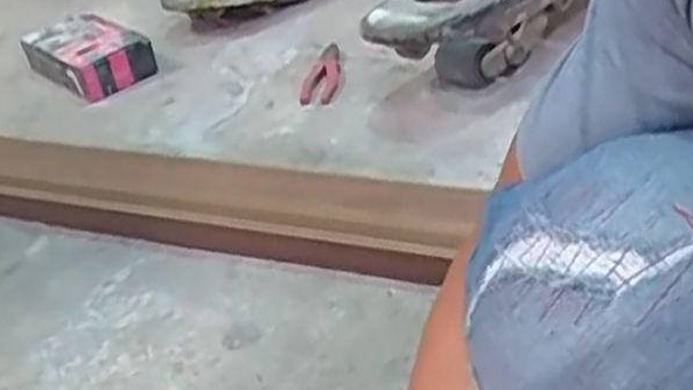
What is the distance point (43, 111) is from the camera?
4.028ft

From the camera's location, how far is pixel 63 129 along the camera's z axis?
3.984ft

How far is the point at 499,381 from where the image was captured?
296 millimetres

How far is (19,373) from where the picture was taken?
81.9cm

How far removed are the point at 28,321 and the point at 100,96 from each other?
50.9 cm

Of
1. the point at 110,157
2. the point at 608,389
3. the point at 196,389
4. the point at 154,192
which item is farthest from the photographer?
the point at 110,157

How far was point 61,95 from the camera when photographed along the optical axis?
50.23 inches

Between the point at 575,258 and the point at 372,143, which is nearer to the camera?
the point at 575,258

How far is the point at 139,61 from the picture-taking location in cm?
131.2

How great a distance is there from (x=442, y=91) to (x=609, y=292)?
964 mm

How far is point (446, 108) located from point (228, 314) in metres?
0.475

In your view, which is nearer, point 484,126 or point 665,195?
point 665,195

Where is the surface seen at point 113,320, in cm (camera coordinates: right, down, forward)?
(-24.7, 13.3, 87.1)

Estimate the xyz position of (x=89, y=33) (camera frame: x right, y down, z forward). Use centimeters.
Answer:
(-42.8, -26.9, 136.7)

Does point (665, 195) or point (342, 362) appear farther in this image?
point (342, 362)

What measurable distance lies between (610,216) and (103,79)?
3.755ft

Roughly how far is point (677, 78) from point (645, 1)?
33mm

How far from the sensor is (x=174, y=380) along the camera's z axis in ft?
2.550

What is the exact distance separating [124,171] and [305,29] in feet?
1.740

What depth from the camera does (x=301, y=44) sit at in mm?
1378

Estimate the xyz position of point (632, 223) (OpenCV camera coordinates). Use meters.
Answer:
(0.089, 0.009, 0.256)

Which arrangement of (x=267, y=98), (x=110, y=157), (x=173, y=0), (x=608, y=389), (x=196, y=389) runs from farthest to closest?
(x=173, y=0) > (x=267, y=98) > (x=110, y=157) > (x=196, y=389) > (x=608, y=389)

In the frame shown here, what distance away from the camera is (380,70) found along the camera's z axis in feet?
4.106
